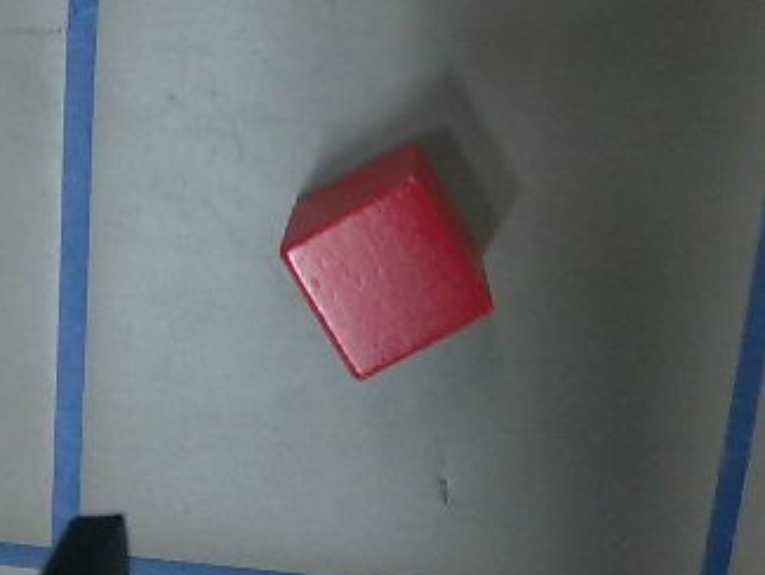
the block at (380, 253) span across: 5.2 centimeters.
